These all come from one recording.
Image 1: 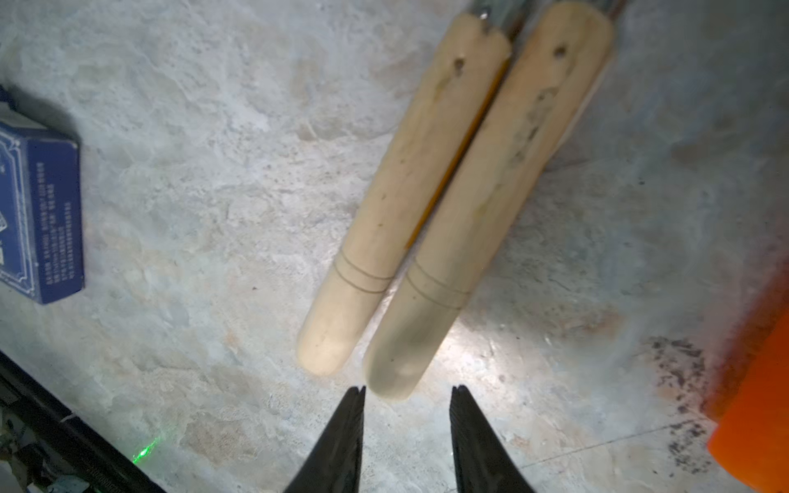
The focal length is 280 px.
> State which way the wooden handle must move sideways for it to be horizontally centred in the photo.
left
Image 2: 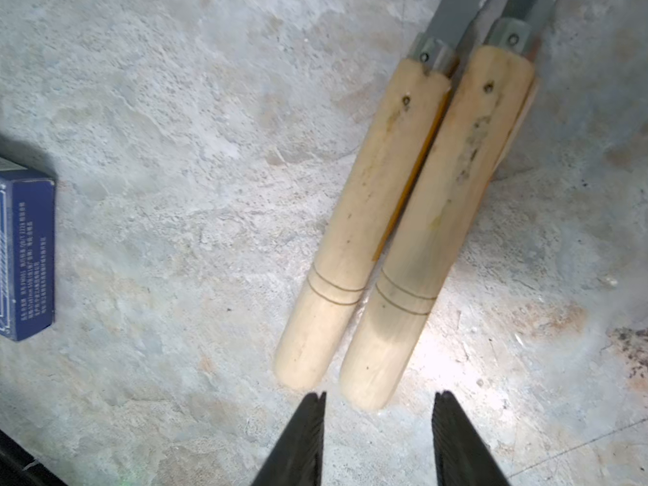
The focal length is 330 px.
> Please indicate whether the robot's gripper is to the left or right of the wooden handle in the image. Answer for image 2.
left
